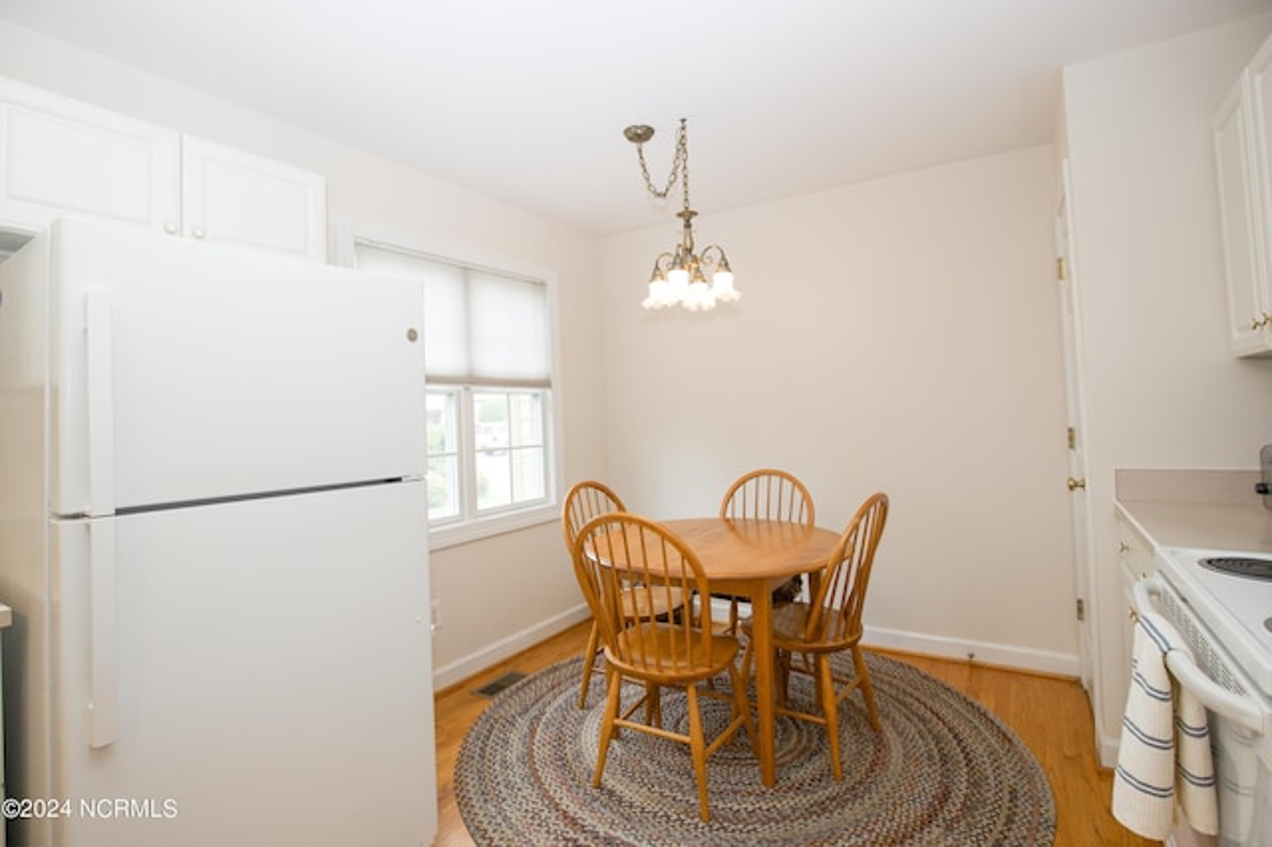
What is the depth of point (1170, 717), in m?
1.05
